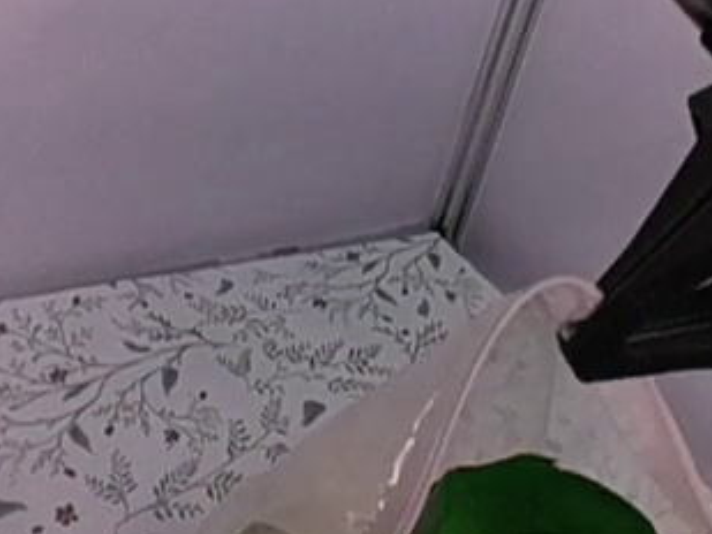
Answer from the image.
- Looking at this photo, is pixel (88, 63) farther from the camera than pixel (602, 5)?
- No
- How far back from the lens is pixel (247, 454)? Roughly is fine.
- From the viewpoint of this photo, pixel (247, 454) is 58 cm away.
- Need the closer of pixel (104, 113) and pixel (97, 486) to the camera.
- Between pixel (97, 486) and pixel (104, 113), the nearer to the camera turns out to be pixel (97, 486).
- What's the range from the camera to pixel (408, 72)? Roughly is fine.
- Looking through the camera, pixel (408, 72) is about 78 cm away.
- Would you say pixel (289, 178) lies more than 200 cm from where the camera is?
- No
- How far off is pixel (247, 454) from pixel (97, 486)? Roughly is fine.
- Pixel (247, 454) lies at a distance from pixel (97, 486) of about 12 cm.
